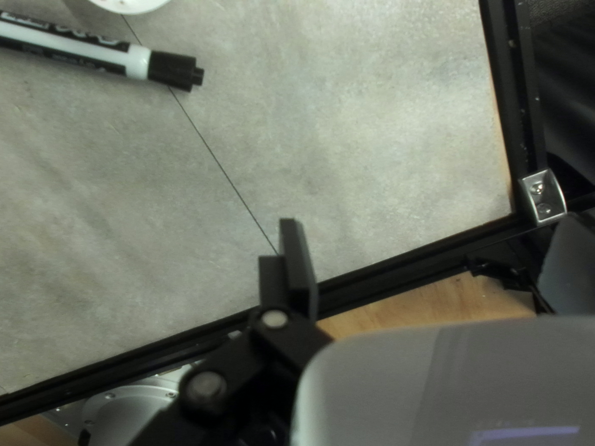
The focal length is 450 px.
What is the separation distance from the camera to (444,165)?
0.284 m

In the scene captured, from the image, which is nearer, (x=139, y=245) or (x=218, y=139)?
(x=218, y=139)

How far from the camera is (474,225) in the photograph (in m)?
0.312

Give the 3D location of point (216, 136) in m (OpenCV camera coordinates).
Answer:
(-0.047, -0.050, 0.254)

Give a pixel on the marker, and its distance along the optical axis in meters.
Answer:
[62,41], 0.200 meters

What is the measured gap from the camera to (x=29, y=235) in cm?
27.7

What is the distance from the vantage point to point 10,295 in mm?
306

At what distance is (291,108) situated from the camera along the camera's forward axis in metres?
0.250

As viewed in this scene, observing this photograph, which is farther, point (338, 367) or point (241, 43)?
point (241, 43)

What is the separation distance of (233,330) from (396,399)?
28.3cm

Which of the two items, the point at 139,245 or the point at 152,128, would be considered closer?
the point at 152,128

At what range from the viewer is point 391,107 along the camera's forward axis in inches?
10.11

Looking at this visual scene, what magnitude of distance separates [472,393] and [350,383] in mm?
19

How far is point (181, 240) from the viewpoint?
0.295 m

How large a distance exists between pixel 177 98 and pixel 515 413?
218 millimetres

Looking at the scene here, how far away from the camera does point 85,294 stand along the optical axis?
0.314 metres

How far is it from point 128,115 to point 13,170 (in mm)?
79

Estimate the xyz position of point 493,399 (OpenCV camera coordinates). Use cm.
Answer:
(3.0, 2.7, 7.0)
